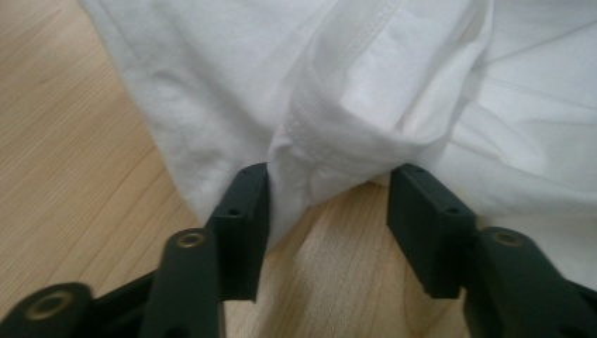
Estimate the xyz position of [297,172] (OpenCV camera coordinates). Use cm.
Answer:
(0.0, 0.1, 9.7)

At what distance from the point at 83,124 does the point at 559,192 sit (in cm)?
20.4

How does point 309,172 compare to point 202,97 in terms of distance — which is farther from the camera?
point 202,97

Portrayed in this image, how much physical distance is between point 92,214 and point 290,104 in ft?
0.335

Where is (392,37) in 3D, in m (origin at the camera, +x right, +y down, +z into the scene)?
(0.039, -0.055, 0.127)

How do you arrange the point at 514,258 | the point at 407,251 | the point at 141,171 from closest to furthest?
the point at 514,258 < the point at 407,251 < the point at 141,171

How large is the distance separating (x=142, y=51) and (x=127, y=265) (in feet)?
0.277

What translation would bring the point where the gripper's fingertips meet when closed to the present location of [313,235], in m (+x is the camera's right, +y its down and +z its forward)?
(-0.004, 0.018, 0.001)

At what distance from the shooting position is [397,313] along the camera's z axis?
99mm

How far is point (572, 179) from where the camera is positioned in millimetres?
94

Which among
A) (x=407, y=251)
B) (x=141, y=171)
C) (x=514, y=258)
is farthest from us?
(x=141, y=171)

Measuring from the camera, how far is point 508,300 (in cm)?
5.2

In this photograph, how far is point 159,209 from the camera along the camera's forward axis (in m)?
0.128

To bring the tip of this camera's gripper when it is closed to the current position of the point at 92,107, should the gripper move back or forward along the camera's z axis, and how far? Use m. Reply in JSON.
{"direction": "forward", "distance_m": 0.050}

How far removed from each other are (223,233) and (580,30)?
0.186 m

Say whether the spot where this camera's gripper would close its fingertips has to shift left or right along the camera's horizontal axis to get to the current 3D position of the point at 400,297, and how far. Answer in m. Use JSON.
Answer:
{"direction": "right", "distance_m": 0.024}

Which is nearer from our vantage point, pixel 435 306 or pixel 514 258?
pixel 514 258

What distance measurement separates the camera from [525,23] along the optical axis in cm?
14.9

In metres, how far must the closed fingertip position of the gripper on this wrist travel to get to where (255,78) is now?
0.050

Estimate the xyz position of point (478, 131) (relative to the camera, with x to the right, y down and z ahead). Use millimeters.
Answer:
(64, -13, 109)

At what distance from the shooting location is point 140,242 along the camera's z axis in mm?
122

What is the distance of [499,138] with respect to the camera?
10.5 centimetres

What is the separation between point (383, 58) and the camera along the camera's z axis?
12.2 centimetres

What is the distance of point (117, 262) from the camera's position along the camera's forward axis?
119mm

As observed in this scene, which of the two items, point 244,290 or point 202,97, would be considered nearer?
point 244,290

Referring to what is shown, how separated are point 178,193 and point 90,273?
0.046 meters

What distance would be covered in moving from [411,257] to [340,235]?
0.031 meters
